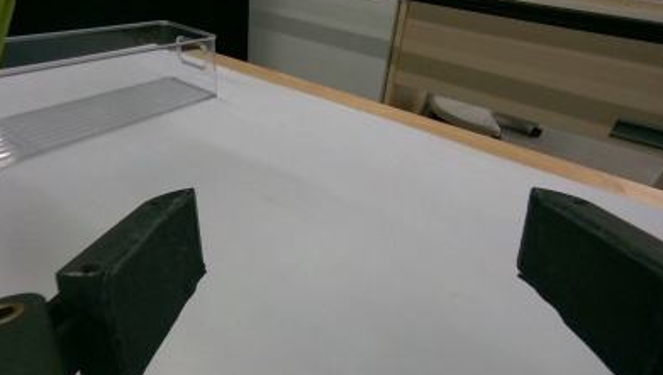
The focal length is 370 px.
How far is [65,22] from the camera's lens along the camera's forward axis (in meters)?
1.00

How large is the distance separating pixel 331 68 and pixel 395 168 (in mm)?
1380

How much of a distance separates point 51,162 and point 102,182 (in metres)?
0.06

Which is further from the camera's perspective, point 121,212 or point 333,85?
point 333,85

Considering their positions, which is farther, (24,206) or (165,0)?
(165,0)

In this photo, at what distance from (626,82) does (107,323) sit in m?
1.50

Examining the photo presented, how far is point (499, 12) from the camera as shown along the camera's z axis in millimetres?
963

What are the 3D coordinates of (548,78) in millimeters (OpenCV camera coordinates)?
(749, -375, 1265)

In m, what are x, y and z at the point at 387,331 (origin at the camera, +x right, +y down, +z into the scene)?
(0.032, 0.082, 0.210)

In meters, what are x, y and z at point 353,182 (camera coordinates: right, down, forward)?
(0.020, -0.005, 0.334)

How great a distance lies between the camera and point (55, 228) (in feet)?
0.81

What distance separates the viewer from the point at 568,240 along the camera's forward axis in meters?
0.08

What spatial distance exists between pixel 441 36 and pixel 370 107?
3.329 ft

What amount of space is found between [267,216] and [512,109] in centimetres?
135.2

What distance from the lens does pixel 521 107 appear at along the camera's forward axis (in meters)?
1.36

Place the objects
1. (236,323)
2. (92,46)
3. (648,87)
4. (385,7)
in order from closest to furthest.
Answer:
(236,323) → (92,46) → (648,87) → (385,7)

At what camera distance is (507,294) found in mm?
241

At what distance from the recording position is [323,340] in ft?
0.66

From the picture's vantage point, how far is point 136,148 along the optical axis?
34.5cm

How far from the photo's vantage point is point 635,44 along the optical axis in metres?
1.10

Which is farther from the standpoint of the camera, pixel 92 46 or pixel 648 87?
pixel 648 87

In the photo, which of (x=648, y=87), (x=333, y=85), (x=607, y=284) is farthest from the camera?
(x=333, y=85)

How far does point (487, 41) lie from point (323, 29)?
26.40 inches
